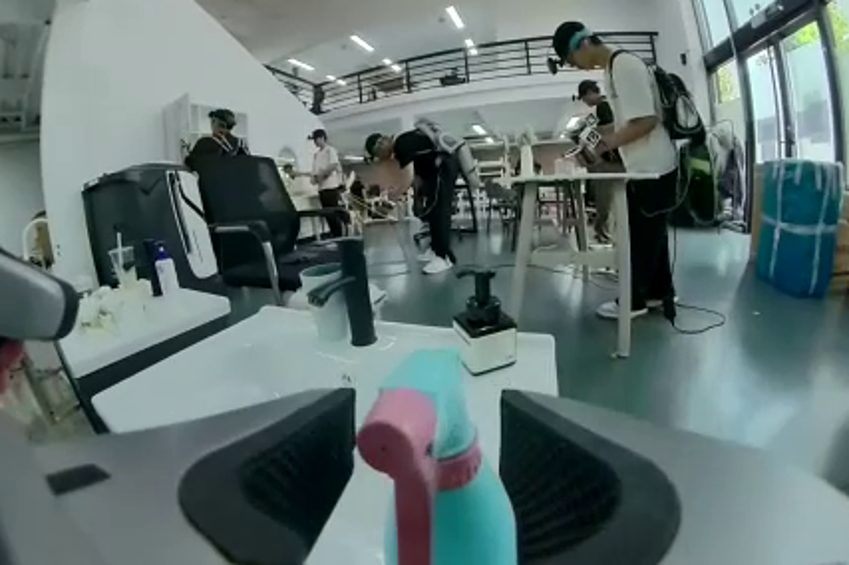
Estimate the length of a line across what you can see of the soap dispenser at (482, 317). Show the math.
Actual size ≈ 13.6 cm
Edge pixels: (473, 269), (493, 368)
Size in the image = sqrt((493 - 473)^2 + (368 - 269)^2) = 101 px
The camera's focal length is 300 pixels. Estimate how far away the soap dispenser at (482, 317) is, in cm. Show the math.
Distance = focal length * actual size / size in the image = 300 * 13.6 / 101 = 40.4 cm
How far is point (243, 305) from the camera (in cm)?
193.5
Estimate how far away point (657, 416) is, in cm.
75.6
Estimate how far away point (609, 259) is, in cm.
105.2
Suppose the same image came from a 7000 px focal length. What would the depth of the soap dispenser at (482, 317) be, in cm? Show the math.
Distance = focal length * actual size / size in the image = 7000 * 13.6 / 101 = 942.6 cm
